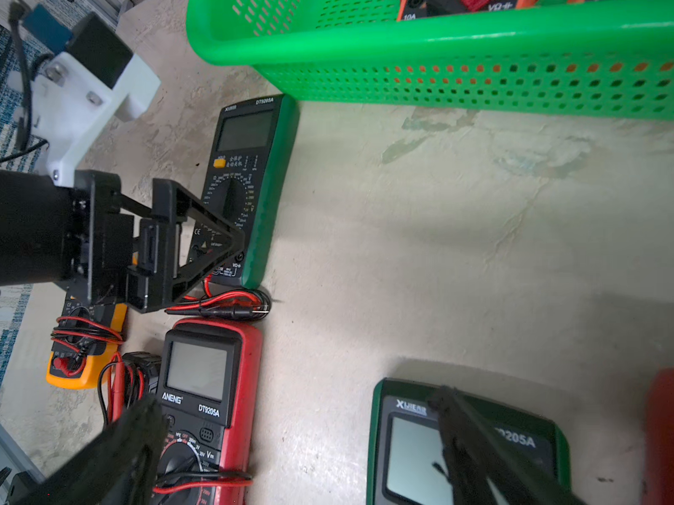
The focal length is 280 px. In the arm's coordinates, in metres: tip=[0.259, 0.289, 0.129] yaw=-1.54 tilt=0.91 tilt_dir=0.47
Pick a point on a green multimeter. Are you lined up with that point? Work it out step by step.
Green multimeter: at (405, 446)
Where the gripper would land if lowered straight down: (371, 388)
Offset right in the picture ≈ 0.018 m
Offset up in the picture ≈ -0.026 m
Picture right, in the arm's axes = (cos(yaw), sin(yaw)) = (cos(-1.54), sin(-1.54)) = (0.031, -1.000)
Picture up, in the arm's axes = (-sin(yaw), cos(yaw)) = (1.000, 0.031)
Move = offset right * picture right + offset up * picture up = 0.018 * (0.031, -1.000) + (-0.026) * (1.000, 0.031) = (-0.025, -0.019) m
Goal = tip + move = (0.259, 0.289) + (-0.025, -0.019) = (0.234, 0.270) m
Length of the move = sqrt((-0.025)^2 + (-0.019)^2) = 0.031 m
Lined up (within 0.02 m)? 0.031 >= 0.02, so no
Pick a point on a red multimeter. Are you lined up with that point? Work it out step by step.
Red multimeter: at (212, 349)
Where the gripper would land if lowered straight down: (371, 388)
Offset right in the picture ≈ -0.122 m
Offset up in the picture ≈ 0.020 m
Picture right, in the arm's axes = (cos(yaw), sin(yaw)) = (cos(-1.54), sin(-1.54)) = (0.031, -1.000)
Picture up, in the arm's axes = (-sin(yaw), cos(yaw)) = (1.000, 0.031)
Move = offset right * picture right + offset up * picture up = -0.122 * (0.031, -1.000) + 0.020 * (1.000, 0.031) = (0.016, 0.123) m
Goal = tip + move = (0.259, 0.289) + (0.016, 0.123) = (0.275, 0.412) m
Length of the move = sqrt(0.016^2 + 0.123^2) = 0.124 m
Lined up (within 0.02 m)? 0.124 >= 0.02, so no
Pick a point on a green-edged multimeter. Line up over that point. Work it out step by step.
Green-edged multimeter: at (257, 127)
Where the gripper would land if lowered straight down: (371, 388)
Offset right in the picture ≈ -0.090 m
Offset up in the picture ≈ 0.206 m
Picture right, in the arm's axes = (cos(yaw), sin(yaw)) = (cos(-1.54), sin(-1.54)) = (0.031, -1.000)
Picture up, in the arm's axes = (-sin(yaw), cos(yaw)) = (1.000, 0.031)
Move = offset right * picture right + offset up * picture up = -0.090 * (0.031, -1.000) + 0.206 * (1.000, 0.031) = (0.203, 0.096) m
Goal = tip + move = (0.259, 0.289) + (0.203, 0.096) = (0.462, 0.385) m
Length of the move = sqrt(0.203^2 + 0.096^2) = 0.225 m
Lined up already (within 0.02 m)? 0.225 >= 0.02, so no
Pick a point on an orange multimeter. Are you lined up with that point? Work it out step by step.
Orange multimeter: at (85, 337)
Where the gripper would land if lowered straight down: (371, 388)
Offset right in the picture ≈ -0.298 m
Offset up in the picture ≈ 0.030 m
Picture right, in the arm's axes = (cos(yaw), sin(yaw)) = (cos(-1.54), sin(-1.54)) = (0.031, -1.000)
Picture up, in the arm's axes = (-sin(yaw), cos(yaw)) = (1.000, 0.031)
Move = offset right * picture right + offset up * picture up = -0.298 * (0.031, -1.000) + 0.030 * (1.000, 0.031) = (0.021, 0.299) m
Goal = tip + move = (0.259, 0.289) + (0.021, 0.299) = (0.280, 0.588) m
Length of the move = sqrt(0.021^2 + 0.299^2) = 0.300 m
Lined up (within 0.02 m)? 0.300 >= 0.02, so no
